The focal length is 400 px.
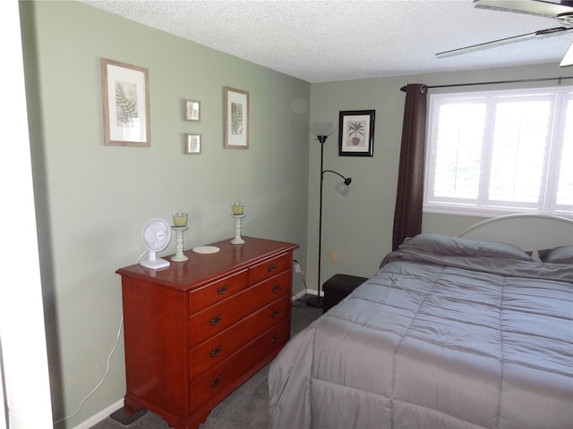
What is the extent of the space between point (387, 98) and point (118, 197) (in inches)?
111

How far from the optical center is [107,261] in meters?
2.38

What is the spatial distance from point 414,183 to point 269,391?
250cm

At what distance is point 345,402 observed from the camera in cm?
191

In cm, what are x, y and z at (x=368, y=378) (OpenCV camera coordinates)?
(38, 77, 186)

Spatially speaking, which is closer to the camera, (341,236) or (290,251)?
(290,251)

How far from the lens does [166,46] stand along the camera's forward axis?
2621 millimetres

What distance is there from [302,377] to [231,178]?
1819mm

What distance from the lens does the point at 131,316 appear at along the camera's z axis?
2346mm

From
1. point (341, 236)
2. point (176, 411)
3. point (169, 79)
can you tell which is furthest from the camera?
point (341, 236)

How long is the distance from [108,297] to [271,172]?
77.7 inches

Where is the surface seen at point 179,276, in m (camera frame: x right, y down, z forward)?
(-0.60, 0.35, 2.23)

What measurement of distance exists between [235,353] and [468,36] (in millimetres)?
2610

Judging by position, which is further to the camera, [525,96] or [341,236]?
[341,236]

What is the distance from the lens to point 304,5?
2.16 meters

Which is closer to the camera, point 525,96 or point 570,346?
point 570,346

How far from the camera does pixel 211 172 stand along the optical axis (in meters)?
3.12

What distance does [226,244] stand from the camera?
10.1ft

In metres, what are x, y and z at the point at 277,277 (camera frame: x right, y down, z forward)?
(-0.06, 0.47, 2.96)

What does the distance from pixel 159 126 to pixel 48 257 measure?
106 centimetres

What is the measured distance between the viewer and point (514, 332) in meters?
1.99

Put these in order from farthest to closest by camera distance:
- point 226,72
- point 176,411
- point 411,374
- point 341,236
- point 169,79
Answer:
1. point 341,236
2. point 226,72
3. point 169,79
4. point 176,411
5. point 411,374

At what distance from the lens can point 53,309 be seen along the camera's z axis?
2.11 metres
